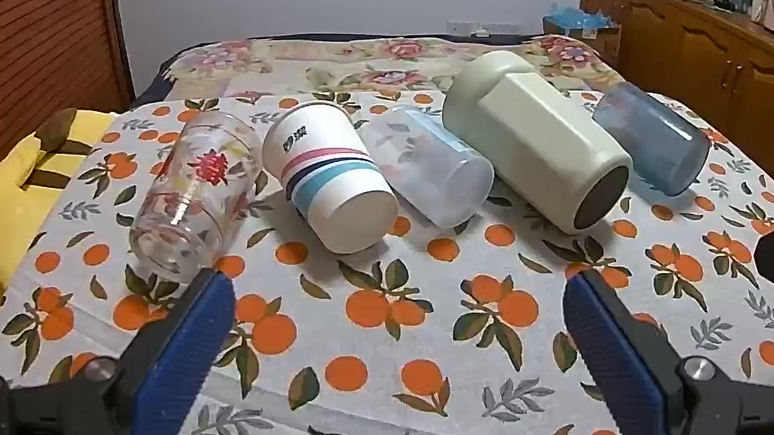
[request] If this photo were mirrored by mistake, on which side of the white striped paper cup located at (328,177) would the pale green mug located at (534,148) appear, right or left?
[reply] left
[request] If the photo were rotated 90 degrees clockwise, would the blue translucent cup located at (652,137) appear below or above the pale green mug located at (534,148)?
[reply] below
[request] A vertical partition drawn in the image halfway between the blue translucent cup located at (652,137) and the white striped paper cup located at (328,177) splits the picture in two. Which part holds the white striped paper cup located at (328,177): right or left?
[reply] left
